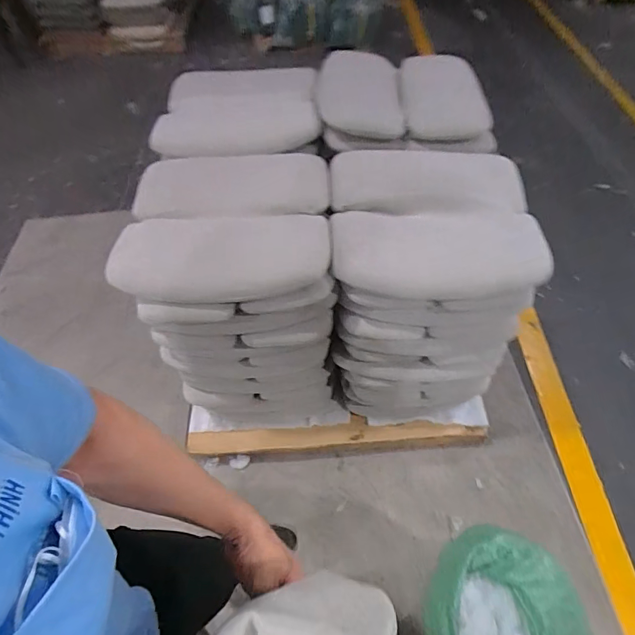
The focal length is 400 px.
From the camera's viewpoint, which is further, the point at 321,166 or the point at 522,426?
the point at 522,426

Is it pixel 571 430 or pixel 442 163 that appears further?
pixel 571 430

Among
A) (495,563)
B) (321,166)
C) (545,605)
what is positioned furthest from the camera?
(321,166)

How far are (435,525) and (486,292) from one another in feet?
2.646

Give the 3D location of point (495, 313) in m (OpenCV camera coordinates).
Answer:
(0.393, -0.009, 0.884)

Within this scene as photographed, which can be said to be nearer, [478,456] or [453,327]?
[453,327]

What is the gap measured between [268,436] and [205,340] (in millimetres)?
513

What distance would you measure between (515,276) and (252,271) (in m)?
0.520

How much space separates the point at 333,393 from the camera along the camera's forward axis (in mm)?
1245

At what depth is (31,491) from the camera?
0.766 feet

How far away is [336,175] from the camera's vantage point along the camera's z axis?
103.3 cm

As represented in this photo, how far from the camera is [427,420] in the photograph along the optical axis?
1327mm

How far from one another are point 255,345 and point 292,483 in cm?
64.7

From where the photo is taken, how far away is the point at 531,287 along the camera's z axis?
80.6cm

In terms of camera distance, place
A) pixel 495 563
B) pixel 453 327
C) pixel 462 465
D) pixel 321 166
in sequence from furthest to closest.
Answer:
pixel 462 465
pixel 321 166
pixel 453 327
pixel 495 563

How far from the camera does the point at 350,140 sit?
1.022 m

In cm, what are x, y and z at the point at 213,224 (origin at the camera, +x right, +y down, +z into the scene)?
(-23.0, -20.4, 88.5)

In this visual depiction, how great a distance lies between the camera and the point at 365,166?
40.98 inches

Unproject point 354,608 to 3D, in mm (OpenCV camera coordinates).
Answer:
(32, 252, 348)

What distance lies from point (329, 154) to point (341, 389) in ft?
2.225

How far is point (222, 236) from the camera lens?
86.7 centimetres

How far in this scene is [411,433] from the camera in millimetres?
1319

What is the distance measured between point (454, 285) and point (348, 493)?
2.753ft
